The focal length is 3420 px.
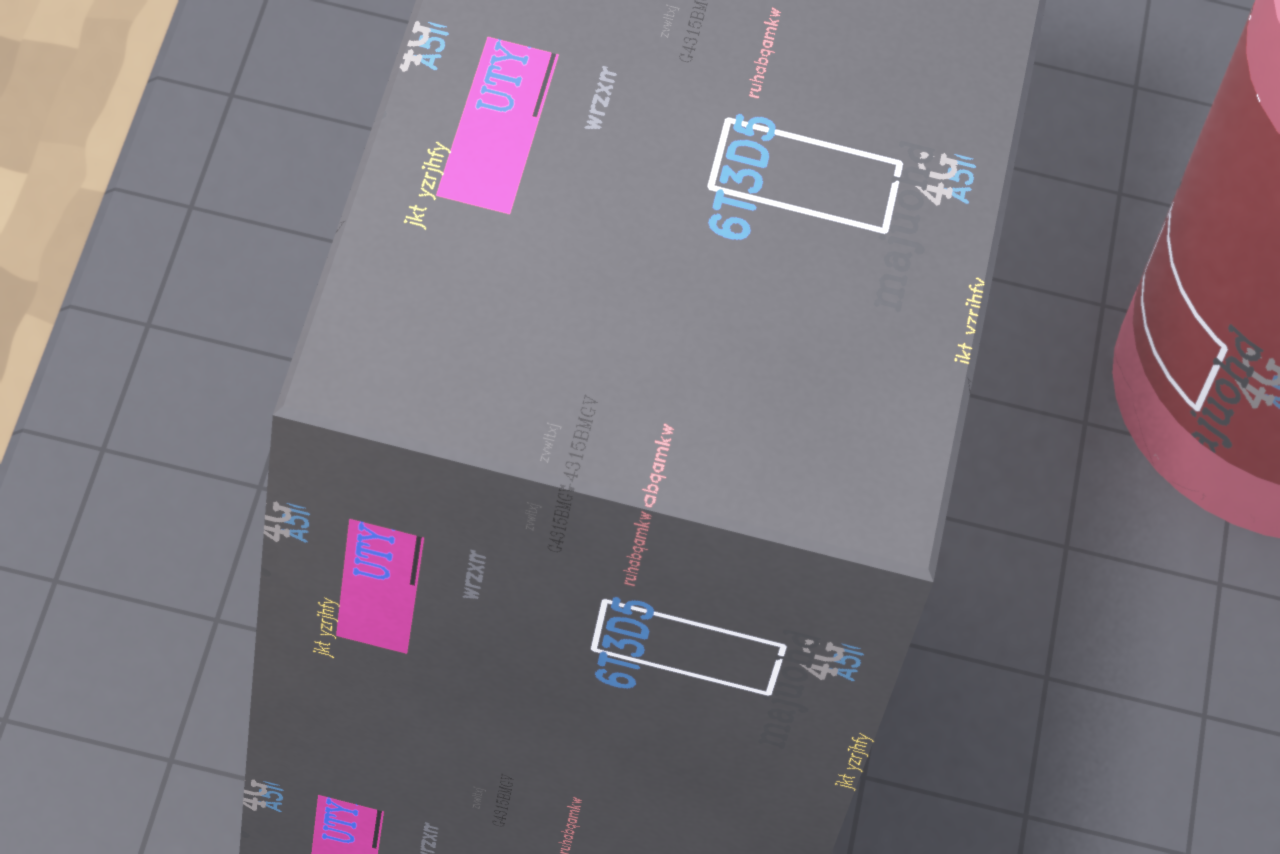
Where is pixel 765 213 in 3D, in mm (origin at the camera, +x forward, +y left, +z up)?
(347, -13, 22)

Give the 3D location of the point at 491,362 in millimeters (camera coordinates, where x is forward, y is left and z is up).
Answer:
(331, 14, 6)

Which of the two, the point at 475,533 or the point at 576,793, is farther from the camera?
the point at 576,793

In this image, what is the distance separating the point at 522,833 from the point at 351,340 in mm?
74

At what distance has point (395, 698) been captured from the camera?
1.189 ft

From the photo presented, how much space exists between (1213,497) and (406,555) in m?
0.287

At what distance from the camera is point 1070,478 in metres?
0.602

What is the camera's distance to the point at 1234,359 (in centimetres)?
57.2

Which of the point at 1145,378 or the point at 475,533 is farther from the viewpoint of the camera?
the point at 1145,378

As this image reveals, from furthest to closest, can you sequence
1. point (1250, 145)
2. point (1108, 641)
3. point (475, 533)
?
point (1108, 641) > point (1250, 145) > point (475, 533)

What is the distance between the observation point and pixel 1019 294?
624 millimetres

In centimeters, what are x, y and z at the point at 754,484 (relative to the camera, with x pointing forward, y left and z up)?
(32.7, -1.1, -0.6)

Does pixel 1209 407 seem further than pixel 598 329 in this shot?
Yes

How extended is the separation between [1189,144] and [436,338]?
13.59 inches

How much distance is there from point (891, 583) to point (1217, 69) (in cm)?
35.8

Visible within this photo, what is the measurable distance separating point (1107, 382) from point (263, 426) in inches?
5.98

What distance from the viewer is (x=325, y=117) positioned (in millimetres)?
627

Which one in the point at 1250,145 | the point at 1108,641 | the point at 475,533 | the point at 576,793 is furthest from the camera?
the point at 1108,641

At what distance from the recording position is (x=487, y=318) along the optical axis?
33.4cm

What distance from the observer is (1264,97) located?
53.8 cm

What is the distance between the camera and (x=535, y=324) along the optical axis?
1.098ft

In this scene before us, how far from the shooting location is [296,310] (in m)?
0.601

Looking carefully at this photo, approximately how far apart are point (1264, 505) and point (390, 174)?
0.942ft
